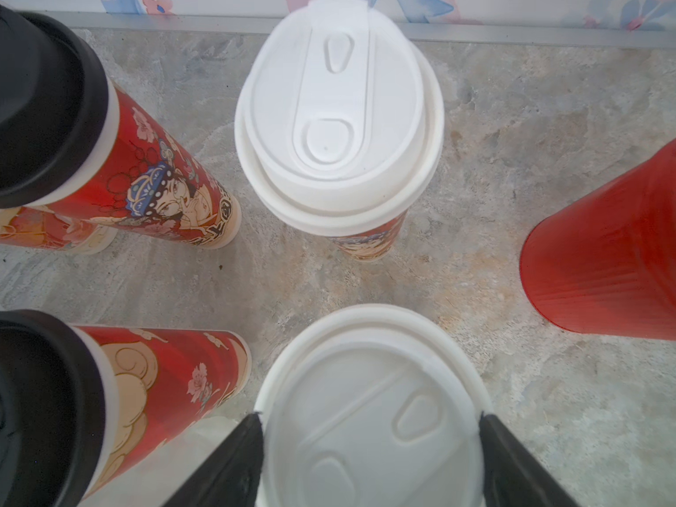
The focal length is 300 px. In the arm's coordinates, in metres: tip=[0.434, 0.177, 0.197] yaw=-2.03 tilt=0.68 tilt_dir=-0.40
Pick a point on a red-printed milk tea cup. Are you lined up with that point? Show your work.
Red-printed milk tea cup: pixel (369, 445)
Where the gripper would land, going straight down: (379, 423)
Offset right in the picture ≈ -0.003 m
Offset up in the picture ≈ -0.007 m
Picture right, in the arm's axes = (cos(yaw), sin(yaw)) = (cos(-2.03), sin(-2.03)) = (-0.443, -0.896)
Picture up, in the arm's axes = (-sin(yaw), cos(yaw)) = (0.896, -0.443)
Move = offset right × picture right + offset up × picture up = -0.003 × (-0.443, -0.896) + (-0.007) × (0.896, -0.443) = (-0.005, 0.006) m
New position = tip + move = (0.434, 0.177) + (-0.005, 0.006) = (0.429, 0.183) m
Length of the move = √((-0.005)² + 0.006²) = 0.008 m
Lined up (within 0.02 m)? 0.008 < 0.02, so yes
